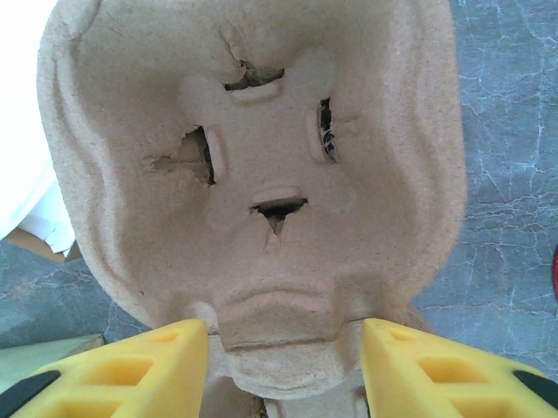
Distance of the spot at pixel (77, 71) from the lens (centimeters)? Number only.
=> 8.8
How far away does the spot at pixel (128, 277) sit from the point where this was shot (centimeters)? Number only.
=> 9.7
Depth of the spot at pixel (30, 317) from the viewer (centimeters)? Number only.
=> 22.2
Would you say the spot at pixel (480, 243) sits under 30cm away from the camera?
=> Yes
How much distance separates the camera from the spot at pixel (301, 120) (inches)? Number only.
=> 4.6
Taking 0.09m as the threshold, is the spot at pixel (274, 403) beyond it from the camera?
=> Yes
